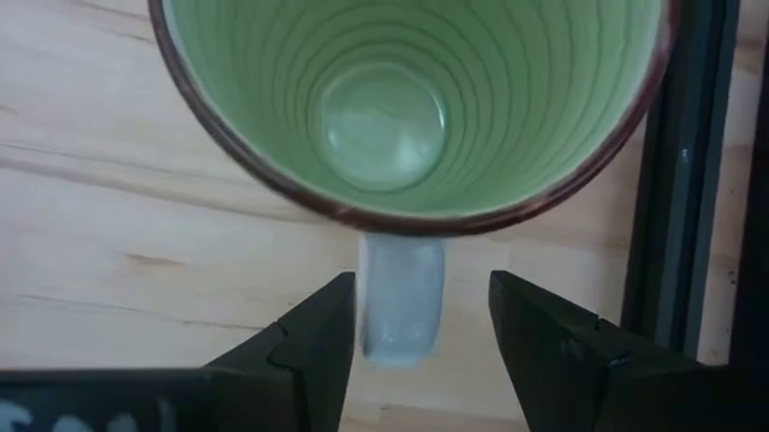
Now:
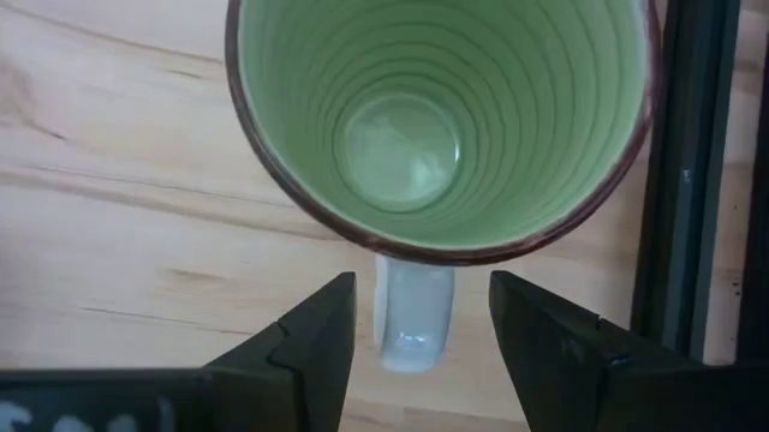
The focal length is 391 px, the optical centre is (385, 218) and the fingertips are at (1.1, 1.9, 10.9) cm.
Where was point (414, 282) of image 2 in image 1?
[397, 262]
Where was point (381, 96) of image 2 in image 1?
[358, 62]
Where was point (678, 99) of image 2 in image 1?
[676, 75]
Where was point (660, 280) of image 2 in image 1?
[655, 267]
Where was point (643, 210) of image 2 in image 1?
[637, 195]
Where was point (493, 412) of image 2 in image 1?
[485, 410]
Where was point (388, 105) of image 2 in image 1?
[367, 72]
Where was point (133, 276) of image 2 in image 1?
[84, 261]
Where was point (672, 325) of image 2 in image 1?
[666, 315]
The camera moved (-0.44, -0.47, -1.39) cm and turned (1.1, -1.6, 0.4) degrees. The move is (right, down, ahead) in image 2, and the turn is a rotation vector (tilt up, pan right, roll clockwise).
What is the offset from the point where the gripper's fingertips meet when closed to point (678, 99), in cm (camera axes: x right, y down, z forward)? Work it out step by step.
In image 1: (676, 75)
Lens distortion: small
Without the rotation = (676, 75) rotated by (-1.1, 1.6, -0.4) degrees = (690, 78)
Disparity in y = 78 − 99 = -21 px
Pixels from centre = 78 − 218 = -140 px
Depth = (focal length × move down − pixels from centre × move ahead) ÷ disparity = (391 × (-0.47) − (-140) × (-1.39)) ÷ (-21) = (-183.77 − 194.6) ÷ (-21) = -378.37 ÷ (-21) = 18.0 cm
Right of the camera ≈ 13.6 cm
Down from the camera ≈ -5.6 cm
Offset = (right, down, depth) − fingertips = (13.6, -5.6, 18.0) − (1.1, 1.9, 10.9) = (12.5, -7.5, 7.1) cm
Between the fingers? no
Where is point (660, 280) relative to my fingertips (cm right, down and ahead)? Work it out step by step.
In image 1: (655, 267)
Lens distortion: small
Without the rotation = (655, 267) rotated by (-1.1, 1.6, -0.4) degrees = (673, 274)
Disparity in x = 673 − 660 = 13 px
Pixels from centre = 673 − 385 = 288 px
Depth = (focal length × move right − pixels from centre × move ahead) ÷ disparity = (391 × (-0.44) − 288 × (-1.39)) ÷ 13 = (-172.04 − (-400.32)) ÷ 13 = 228.28 ÷ 13 = 17.6 cm
Right of the camera = (x − centre x) × depth ÷ focal length = (660 − 385) × 17.6 ÷ 391 = 12.4 cm
Down from the camera = (y − centre y) × depth ÷ focal length = (280 − 218) × 17.6 ÷ 391 = 2.8 cm
Offset = (right, down, depth) − fingertips = (12.4, 2.8, 17.6) − (1.1, 1.9, 10.9) = (11.3, 0.9, 6.7) cm
Between the fingers? no
